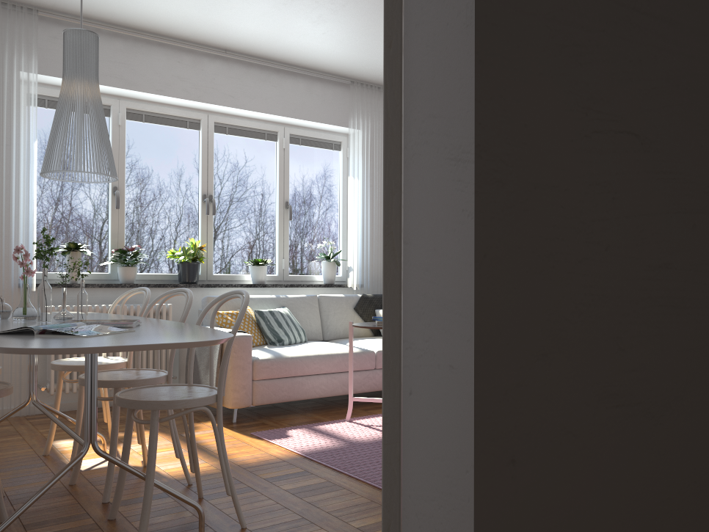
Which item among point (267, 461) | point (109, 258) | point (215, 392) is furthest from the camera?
point (109, 258)

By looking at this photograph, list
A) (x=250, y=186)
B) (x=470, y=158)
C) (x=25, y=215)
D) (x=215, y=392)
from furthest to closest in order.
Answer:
(x=250, y=186) > (x=25, y=215) > (x=215, y=392) > (x=470, y=158)

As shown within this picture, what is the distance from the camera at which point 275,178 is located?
6.12m

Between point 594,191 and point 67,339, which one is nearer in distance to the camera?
point 594,191

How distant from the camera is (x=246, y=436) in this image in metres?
4.01

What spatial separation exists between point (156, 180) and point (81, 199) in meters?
0.63

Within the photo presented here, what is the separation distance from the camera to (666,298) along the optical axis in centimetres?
77

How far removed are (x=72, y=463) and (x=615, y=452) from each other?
205cm

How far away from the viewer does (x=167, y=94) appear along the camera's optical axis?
5268 millimetres

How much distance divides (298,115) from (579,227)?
5.52 meters

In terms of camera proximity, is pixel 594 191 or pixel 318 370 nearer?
pixel 594 191

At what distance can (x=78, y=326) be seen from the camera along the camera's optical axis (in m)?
2.28

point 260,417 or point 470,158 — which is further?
point 260,417

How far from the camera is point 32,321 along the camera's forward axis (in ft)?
9.59

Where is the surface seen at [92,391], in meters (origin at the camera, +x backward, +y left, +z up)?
(-2.31, 0.93, -0.45)

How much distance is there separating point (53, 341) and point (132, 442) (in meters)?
2.13

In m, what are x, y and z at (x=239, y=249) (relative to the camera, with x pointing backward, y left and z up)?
(-5.89, 1.04, 0.15)

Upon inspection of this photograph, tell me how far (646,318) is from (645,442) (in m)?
0.14

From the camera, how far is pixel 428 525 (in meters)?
0.63

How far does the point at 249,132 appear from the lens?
234 inches

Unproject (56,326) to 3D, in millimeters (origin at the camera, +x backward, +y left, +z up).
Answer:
(-2230, 1024, -209)

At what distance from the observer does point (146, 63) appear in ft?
17.0

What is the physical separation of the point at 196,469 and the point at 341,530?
2.36 feet
